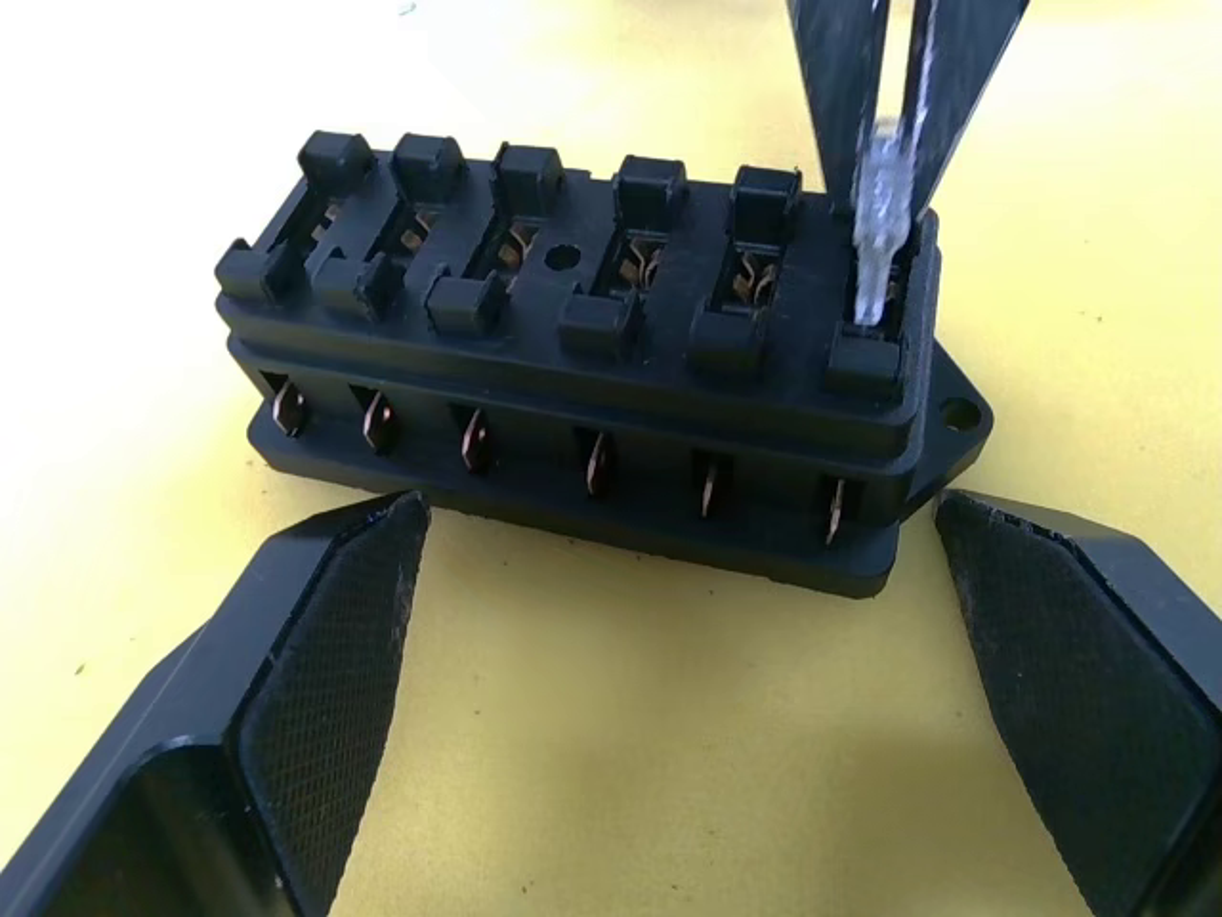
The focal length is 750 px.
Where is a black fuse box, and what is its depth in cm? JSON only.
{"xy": [625, 362], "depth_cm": 8.8}
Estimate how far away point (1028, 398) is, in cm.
11.1
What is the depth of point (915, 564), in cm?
10.1
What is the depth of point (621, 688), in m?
0.095
